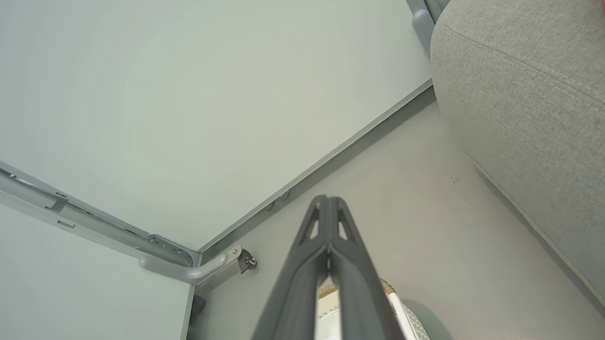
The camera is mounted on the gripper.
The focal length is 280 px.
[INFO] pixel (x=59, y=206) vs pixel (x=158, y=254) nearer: pixel (x=59, y=206)
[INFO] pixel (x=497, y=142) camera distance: 27.6 centimetres
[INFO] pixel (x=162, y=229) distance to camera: 88.6 centimetres
